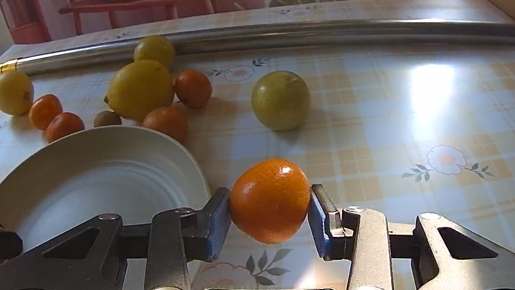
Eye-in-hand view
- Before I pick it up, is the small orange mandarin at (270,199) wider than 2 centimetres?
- Yes
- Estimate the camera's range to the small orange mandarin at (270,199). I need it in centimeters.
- About 12.5 centimetres
